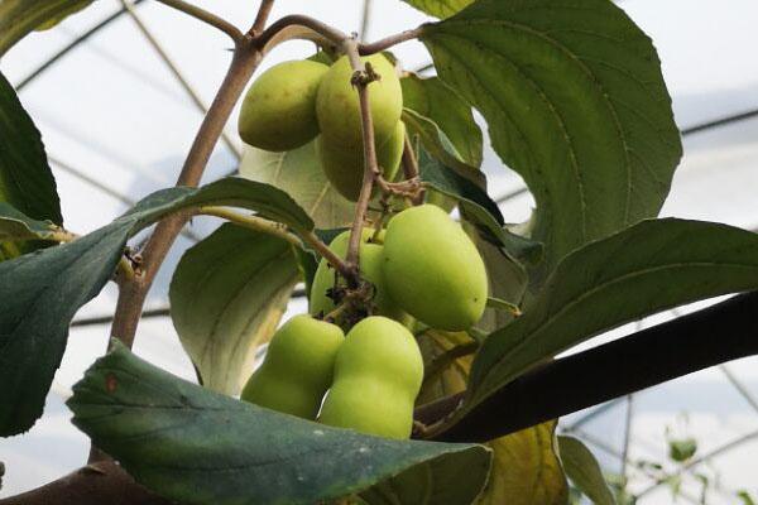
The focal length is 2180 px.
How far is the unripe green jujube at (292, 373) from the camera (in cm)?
73.1
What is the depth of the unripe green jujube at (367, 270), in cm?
77.3
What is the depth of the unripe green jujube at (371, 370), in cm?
71.0
